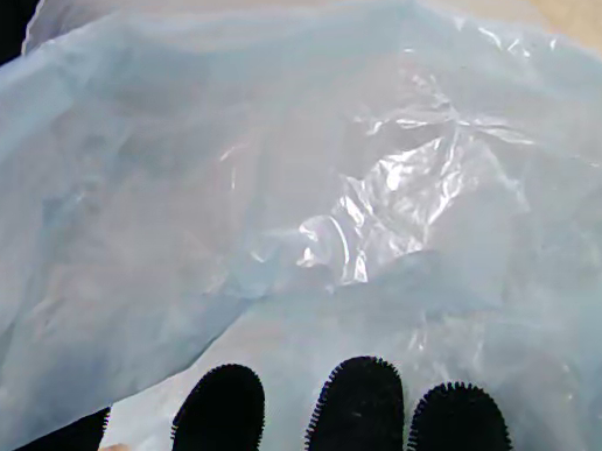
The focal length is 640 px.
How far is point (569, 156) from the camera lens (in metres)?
0.144

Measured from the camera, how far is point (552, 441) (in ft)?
0.453

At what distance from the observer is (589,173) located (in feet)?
0.467

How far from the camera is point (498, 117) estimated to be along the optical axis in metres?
0.153

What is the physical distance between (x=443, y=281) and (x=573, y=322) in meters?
0.025

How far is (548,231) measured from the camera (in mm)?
144

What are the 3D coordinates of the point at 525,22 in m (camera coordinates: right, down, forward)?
(0.053, -0.050, 0.184)

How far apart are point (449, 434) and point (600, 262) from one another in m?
0.052

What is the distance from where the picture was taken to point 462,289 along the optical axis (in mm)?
152

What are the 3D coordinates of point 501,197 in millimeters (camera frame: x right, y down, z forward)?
(39, -5, 149)

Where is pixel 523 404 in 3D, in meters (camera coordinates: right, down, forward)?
(0.042, 0.036, 0.143)

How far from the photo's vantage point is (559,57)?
0.149 m

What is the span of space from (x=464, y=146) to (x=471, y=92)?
0.012 metres

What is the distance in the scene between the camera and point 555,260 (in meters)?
0.143

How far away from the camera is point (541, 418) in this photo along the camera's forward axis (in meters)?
0.140
